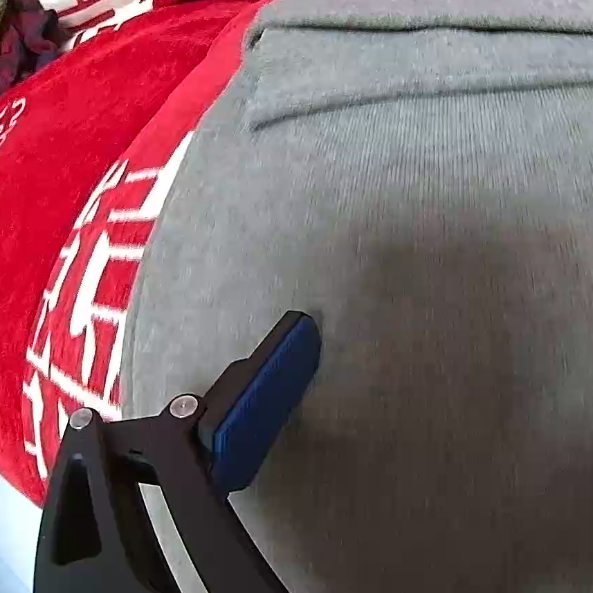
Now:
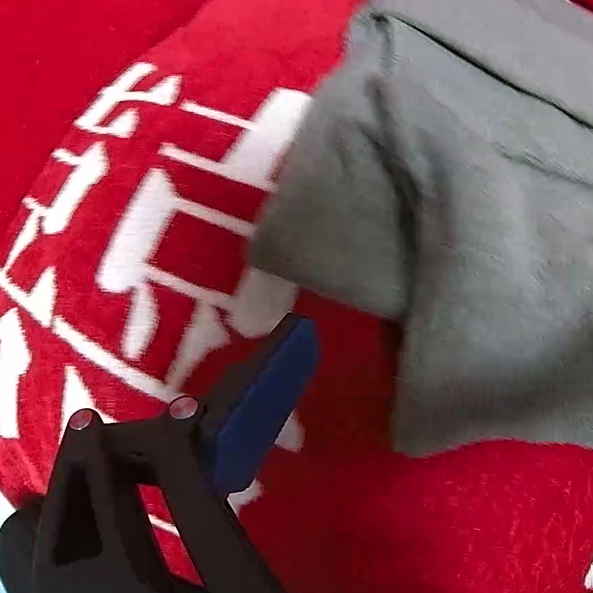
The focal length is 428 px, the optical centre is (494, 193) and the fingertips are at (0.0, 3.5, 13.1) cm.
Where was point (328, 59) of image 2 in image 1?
[219, 91]
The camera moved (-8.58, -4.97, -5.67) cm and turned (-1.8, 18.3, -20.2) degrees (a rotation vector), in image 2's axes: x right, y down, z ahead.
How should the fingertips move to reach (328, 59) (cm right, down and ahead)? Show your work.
In image 1: (219, 91)
Lens distortion: too large to triangulate
Estimated depth: about 20.2 cm
Right of the camera: about -8.6 cm
Down from the camera: about -6.9 cm
From the fingertips = (right, down, depth) - fingertips = (-8.6, -6.9, 20.2) - (0.0, 3.5, 13.1) = (-8.6, -10.4, 7.1) cm
Between the fingers? no
